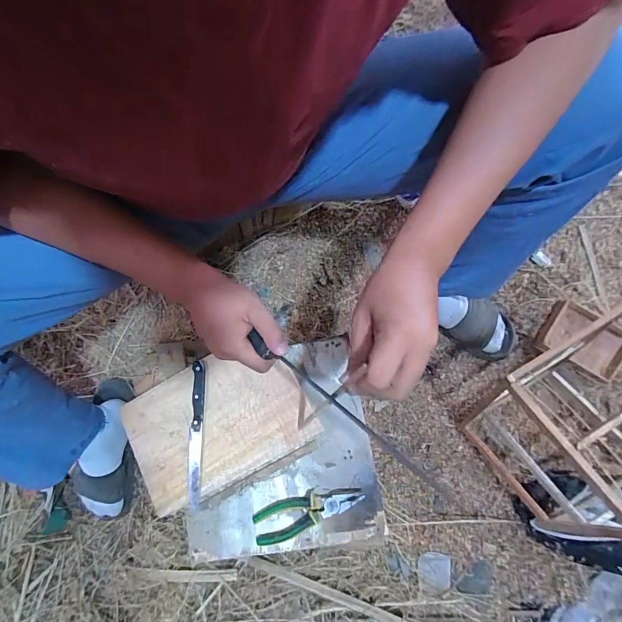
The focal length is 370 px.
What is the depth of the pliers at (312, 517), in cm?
55.9
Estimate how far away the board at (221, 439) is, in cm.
58.4
